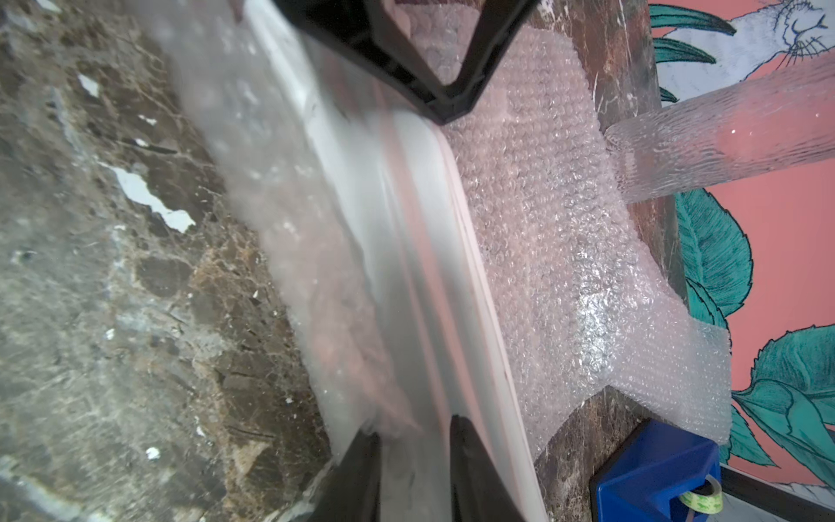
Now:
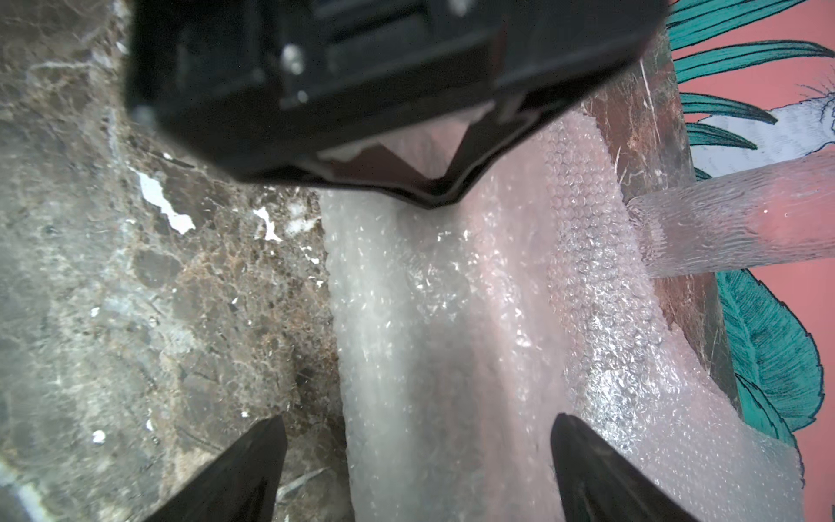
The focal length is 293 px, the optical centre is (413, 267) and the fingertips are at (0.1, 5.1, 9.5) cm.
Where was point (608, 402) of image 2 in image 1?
[595, 321]
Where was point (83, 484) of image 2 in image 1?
[150, 498]
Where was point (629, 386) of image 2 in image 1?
[612, 304]
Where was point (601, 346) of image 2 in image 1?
[587, 273]
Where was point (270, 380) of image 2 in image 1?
[306, 364]
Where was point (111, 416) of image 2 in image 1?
[159, 432]
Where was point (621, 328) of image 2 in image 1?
[604, 254]
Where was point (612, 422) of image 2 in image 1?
[600, 337]
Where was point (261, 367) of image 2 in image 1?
[295, 354]
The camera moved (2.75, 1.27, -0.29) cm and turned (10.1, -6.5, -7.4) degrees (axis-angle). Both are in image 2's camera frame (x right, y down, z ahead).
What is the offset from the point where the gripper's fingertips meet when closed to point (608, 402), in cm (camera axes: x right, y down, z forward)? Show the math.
In image 1: (595, 321)
Lens distortion: small
Without the rotation = (595, 321) rotated by (-10.1, 6.5, 7.4) degrees = (644, 413)
Shift in x = 644 - 608 = 36 px
Pixels from centre = 644 - 413 = 231 px
Depth = (focal length · move right - pixels from centre · move ahead) / shift = (293 · 2.75 - 231 · (-0.29)) / 36 = (805.75 - (-66.99)) / 36 = 872.74 / 36 = 24.2 cm
Right of the camera ≈ 16.2 cm
Down from the camera ≈ 10.4 cm
Offset = (right, down, depth) - fingertips = (16.2, 10.4, 24.2) - (0.1, 5.1, 9.5) = (16.1, 5.3, 14.7) cm
Between the fingers? no
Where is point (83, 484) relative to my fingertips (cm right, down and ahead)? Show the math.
In image 1: (150, 498)
Lens distortion: small, but non-square pixels can throw off triangulation
Depth ≈ 11.7 cm
Right of the camera ≈ -13.3 cm
Down from the camera ≈ 8.1 cm
Offset = (right, down, depth) - fingertips = (-13.3, 8.1, 11.7) - (0.1, 5.1, 9.5) = (-13.4, 3.0, 2.2) cm
Between the fingers? no
